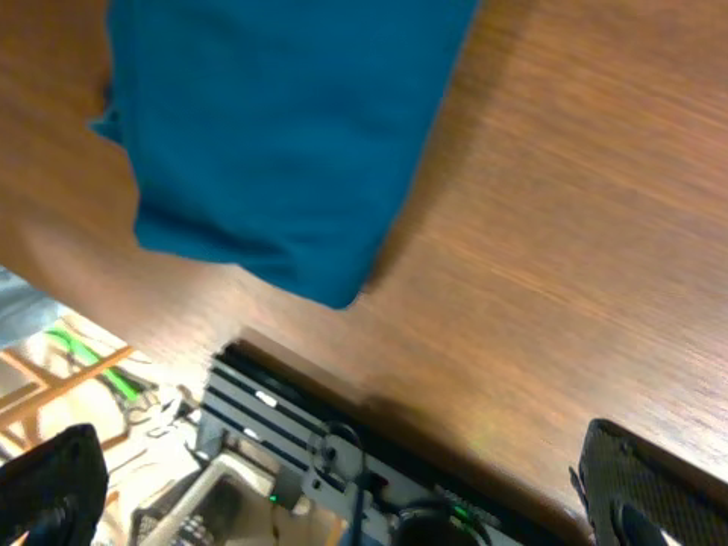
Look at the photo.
In the depth comparison of the spot at x=686, y=109 and the spot at x=443, y=210, the closer one is the spot at x=686, y=109.
In this image, the depth of the spot at x=625, y=229 is roughly 25.2 centimeters.
The distance from the camera to the spot at x=622, y=69 is 22.9 centimeters.
From where the picture was taken, the spot at x=269, y=351 is about 36.5 centimeters away.
Along the camera's viewing axis, the spot at x=384, y=451 is 33.7 centimeters out.
The estimated depth of the spot at x=340, y=431 from the camera is 33.4 centimeters.
Taking depth into account, the spot at x=625, y=229 and the spot at x=340, y=431 are 21.4 centimeters apart.
